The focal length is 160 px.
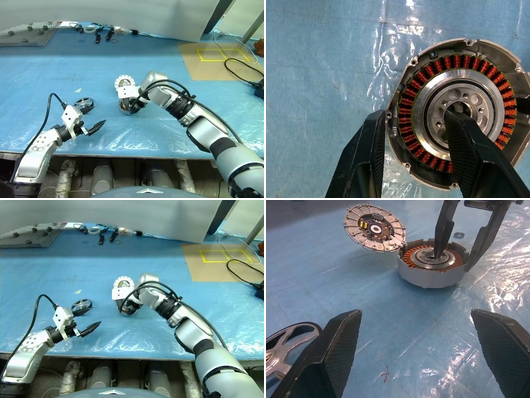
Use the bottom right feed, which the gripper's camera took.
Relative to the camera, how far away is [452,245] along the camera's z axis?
0.233 m

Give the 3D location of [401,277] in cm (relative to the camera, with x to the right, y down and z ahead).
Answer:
(0.5, -3.3, 24.5)

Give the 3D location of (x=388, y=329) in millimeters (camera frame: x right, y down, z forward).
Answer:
(-10, 34, 181)

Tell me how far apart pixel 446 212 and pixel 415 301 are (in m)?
0.112

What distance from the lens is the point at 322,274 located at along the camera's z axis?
0.865ft

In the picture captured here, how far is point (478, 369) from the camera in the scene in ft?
0.482

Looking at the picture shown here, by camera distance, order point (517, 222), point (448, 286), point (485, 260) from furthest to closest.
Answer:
point (517, 222)
point (485, 260)
point (448, 286)

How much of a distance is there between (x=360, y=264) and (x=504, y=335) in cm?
24.5

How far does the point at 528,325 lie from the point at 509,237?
221mm

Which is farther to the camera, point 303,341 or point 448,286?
point 448,286

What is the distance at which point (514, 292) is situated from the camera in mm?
213

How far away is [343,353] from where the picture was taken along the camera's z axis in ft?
0.242

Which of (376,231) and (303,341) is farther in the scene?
(376,231)

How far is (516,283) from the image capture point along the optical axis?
8.85 inches

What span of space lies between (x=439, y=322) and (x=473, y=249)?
88 millimetres

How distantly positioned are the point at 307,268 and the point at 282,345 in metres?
0.169

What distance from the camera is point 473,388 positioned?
13.6cm

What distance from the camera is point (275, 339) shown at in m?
0.157

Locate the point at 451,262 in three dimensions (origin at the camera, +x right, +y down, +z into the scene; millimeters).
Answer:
(69, -47, 209)

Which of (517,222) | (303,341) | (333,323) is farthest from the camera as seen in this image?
(517,222)

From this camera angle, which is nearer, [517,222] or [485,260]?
[485,260]

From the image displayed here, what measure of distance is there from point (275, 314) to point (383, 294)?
5.64 inches

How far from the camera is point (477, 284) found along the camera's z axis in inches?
8.96
